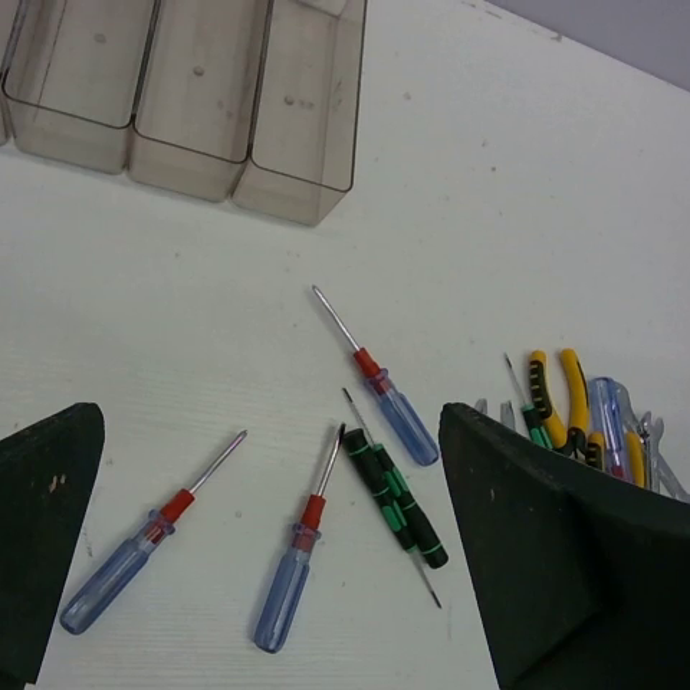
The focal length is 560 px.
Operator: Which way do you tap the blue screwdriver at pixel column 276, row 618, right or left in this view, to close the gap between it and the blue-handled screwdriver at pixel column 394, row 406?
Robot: right
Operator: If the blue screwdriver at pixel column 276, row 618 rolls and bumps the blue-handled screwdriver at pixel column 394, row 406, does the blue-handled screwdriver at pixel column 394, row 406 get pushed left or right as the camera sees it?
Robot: right
